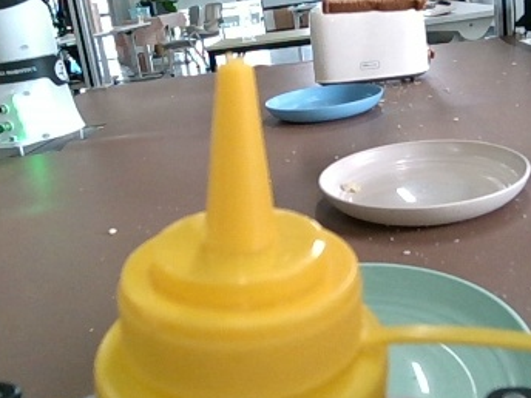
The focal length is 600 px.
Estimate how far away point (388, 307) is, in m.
0.37
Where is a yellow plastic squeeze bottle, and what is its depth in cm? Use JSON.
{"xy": [240, 384], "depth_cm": 8.4}
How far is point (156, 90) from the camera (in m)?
1.53
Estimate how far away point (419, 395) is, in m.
0.30
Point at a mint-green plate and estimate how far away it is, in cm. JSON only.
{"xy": [453, 377], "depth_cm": 30.5}
